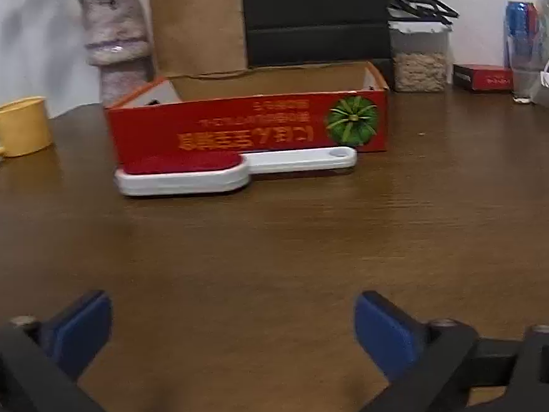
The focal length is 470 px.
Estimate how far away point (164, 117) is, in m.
0.533
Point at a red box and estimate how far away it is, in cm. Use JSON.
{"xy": [335, 104], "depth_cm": 49.0}
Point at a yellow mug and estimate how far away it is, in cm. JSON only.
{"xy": [19, 123], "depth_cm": 66.6}
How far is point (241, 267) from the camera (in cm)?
32.4
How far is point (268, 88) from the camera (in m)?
0.724
